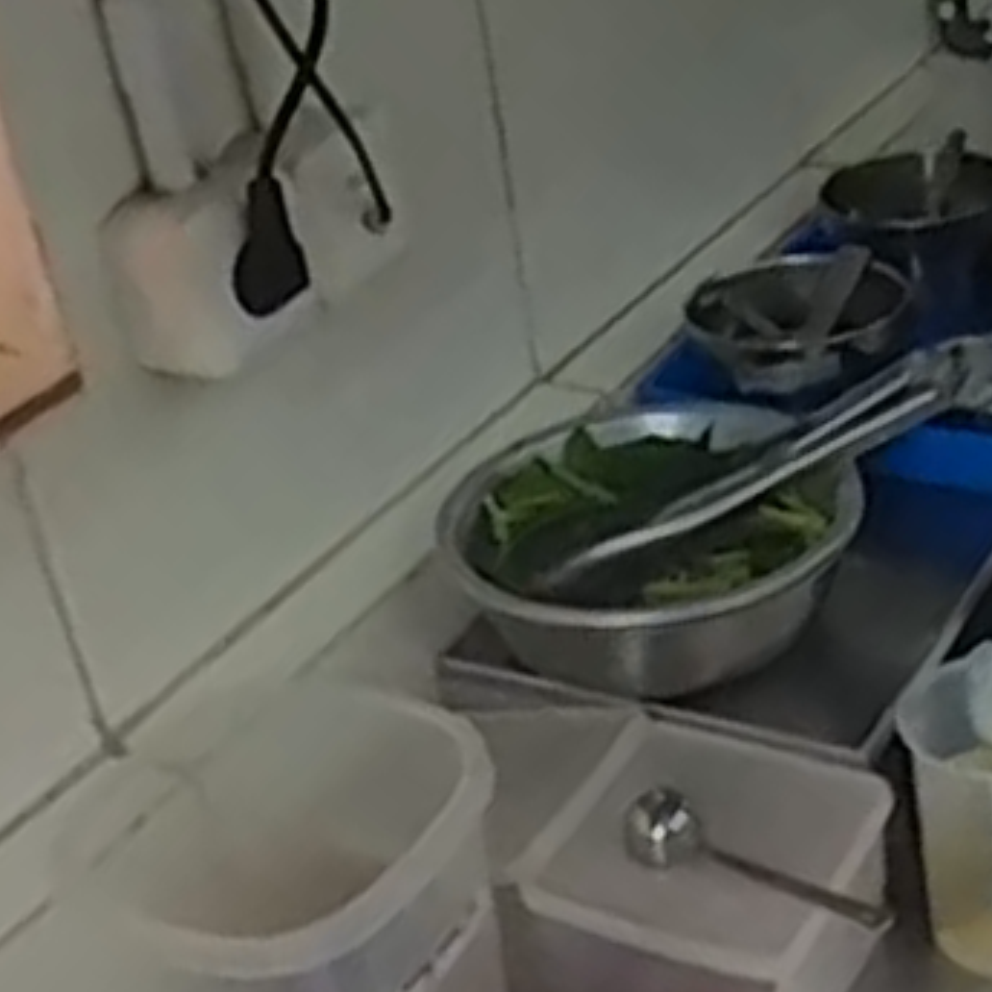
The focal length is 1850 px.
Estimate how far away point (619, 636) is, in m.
0.934
